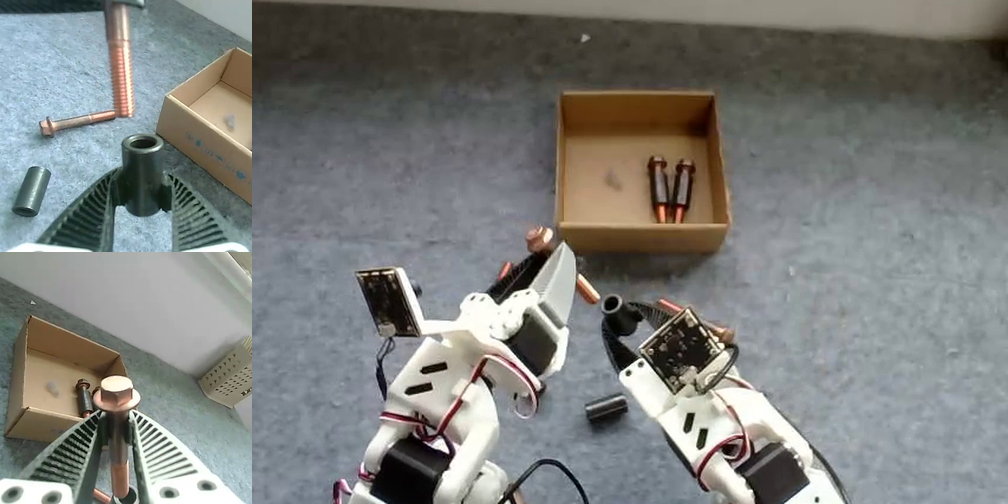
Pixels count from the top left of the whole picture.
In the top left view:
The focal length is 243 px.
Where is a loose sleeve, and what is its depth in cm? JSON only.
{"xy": [31, 190], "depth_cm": 18.0}
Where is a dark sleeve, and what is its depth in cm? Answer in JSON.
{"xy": [142, 167], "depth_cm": 10.0}
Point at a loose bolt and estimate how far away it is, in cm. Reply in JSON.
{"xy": [75, 123], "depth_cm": 23.7}
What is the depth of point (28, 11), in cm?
8.9
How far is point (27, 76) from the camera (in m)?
0.28
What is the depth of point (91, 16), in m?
0.40
